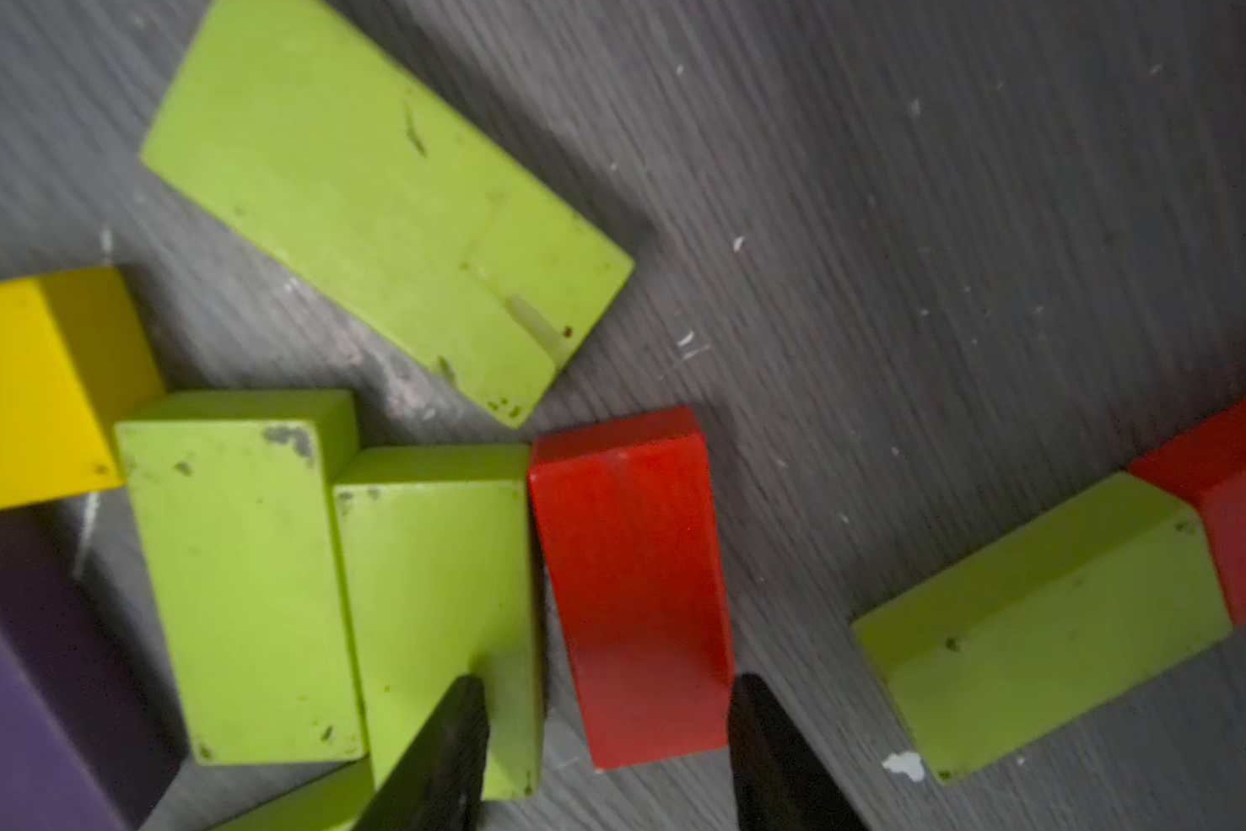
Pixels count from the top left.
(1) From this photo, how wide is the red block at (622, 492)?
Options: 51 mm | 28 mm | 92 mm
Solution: 28 mm
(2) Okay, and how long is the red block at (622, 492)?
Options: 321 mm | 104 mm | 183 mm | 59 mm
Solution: 59 mm
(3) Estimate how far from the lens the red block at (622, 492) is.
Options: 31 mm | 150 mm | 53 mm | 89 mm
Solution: 89 mm
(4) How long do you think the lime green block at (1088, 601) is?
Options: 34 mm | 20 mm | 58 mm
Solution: 58 mm
